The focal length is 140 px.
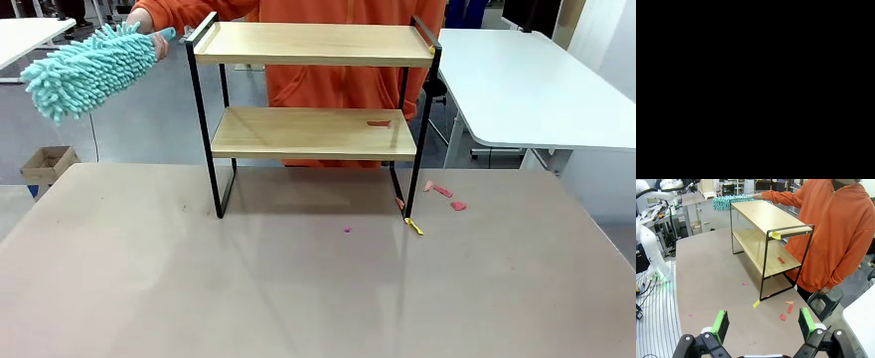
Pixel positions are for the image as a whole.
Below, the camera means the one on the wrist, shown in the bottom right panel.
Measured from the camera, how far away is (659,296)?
2.581 feet

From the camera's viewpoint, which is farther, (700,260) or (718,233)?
(718,233)

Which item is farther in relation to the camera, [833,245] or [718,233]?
[718,233]

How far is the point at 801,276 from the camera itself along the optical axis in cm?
67.3

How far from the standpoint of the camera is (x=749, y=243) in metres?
0.677

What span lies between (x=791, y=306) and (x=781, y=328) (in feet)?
0.392

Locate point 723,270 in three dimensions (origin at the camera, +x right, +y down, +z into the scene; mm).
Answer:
(-163, -10, 782)

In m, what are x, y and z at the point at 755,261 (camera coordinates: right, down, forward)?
(0.016, -0.048, 0.586)

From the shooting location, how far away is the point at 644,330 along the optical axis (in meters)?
0.597

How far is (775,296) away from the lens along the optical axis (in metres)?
0.638

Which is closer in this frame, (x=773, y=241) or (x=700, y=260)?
(x=773, y=241)

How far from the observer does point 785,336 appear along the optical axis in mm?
496

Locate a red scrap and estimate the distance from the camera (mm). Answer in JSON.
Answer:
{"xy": [781, 260], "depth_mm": 573}

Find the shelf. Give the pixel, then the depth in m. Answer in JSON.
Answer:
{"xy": [764, 216], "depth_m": 0.500}

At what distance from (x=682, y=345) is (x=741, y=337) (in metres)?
0.478

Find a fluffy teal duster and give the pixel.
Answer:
(721, 203)

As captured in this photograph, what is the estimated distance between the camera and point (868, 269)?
1.799 metres

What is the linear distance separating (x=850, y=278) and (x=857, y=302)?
1486 millimetres

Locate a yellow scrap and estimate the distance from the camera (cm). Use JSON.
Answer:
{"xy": [776, 235], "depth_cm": 40.1}

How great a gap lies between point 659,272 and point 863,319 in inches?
53.06

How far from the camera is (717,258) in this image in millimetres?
856
